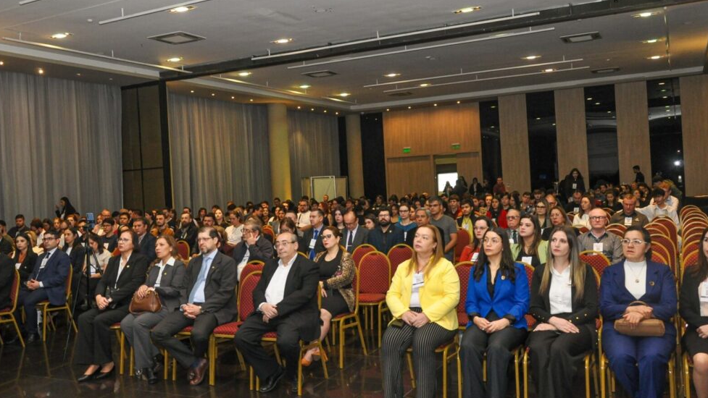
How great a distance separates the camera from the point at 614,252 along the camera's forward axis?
20.0ft

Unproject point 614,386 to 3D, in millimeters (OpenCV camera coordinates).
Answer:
(1818, 1312, 4905)

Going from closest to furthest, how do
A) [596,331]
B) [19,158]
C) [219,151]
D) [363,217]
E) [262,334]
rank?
[596,331]
[262,334]
[363,217]
[19,158]
[219,151]

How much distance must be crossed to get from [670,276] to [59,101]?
13.7m

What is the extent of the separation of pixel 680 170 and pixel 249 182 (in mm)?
12883

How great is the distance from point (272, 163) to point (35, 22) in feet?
35.7

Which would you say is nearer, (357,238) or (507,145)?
(357,238)

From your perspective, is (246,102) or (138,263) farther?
(246,102)

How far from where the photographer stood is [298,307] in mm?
5442

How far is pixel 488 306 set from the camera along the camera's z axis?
4.70 m

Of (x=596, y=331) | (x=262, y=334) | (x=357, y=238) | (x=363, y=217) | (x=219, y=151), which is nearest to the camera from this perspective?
(x=596, y=331)

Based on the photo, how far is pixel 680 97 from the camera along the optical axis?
67.6ft

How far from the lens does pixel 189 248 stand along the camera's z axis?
30.8 feet

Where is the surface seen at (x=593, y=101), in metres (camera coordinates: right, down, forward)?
(7.41, -3.02, 21.48)

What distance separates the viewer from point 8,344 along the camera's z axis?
7.40 m

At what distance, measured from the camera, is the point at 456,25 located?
11.9 m

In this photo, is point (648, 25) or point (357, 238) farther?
point (648, 25)

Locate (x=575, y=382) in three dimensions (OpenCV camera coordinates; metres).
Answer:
(1.64, 1.36, 5.21)

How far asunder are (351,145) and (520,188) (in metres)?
6.40

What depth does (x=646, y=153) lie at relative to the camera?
21048 mm

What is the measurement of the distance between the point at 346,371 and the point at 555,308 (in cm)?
198

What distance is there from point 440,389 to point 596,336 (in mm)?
1254

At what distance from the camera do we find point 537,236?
18.0 ft
